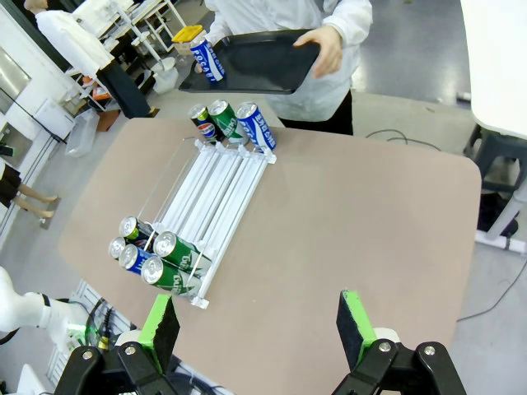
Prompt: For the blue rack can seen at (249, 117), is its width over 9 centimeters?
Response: No

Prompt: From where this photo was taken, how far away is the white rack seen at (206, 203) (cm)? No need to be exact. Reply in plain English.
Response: The camera sees the white rack seen at (206, 203) at a depth of 71 centimeters.

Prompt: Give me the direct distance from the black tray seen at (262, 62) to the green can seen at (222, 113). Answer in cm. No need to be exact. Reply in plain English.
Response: The distance from the black tray seen at (262, 62) to the green can seen at (222, 113) is 17 centimeters.

